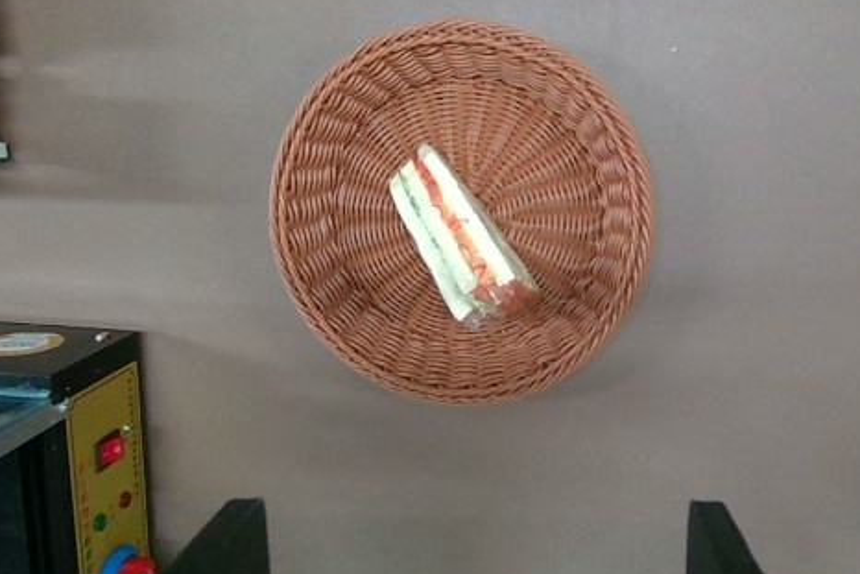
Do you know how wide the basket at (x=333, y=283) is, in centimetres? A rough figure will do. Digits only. 29
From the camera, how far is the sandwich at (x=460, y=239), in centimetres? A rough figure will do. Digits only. 51
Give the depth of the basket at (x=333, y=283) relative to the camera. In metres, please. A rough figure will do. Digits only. 0.59
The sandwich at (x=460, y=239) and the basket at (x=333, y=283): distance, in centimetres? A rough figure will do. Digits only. 14
